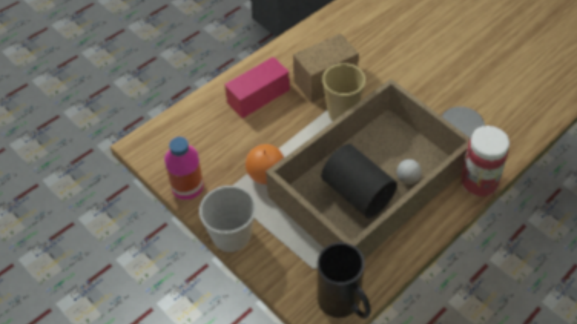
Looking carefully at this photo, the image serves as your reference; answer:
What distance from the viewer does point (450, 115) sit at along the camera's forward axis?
1436mm

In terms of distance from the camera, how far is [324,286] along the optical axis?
1.190 m

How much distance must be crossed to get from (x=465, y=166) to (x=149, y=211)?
1248mm

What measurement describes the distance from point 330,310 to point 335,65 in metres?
0.443

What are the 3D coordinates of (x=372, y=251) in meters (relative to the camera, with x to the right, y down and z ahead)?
(0.139, 0.145, 1.309)

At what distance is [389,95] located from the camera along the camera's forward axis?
57.29 inches

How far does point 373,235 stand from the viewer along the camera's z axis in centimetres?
127.0

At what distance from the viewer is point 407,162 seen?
136.4 centimetres

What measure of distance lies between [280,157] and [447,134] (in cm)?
29.6

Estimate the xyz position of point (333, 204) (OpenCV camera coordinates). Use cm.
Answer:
(8.0, 7.3, 136.8)

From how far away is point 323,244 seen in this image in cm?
131.7

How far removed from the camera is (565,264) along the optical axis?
2212mm

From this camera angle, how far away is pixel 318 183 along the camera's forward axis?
4.576 feet

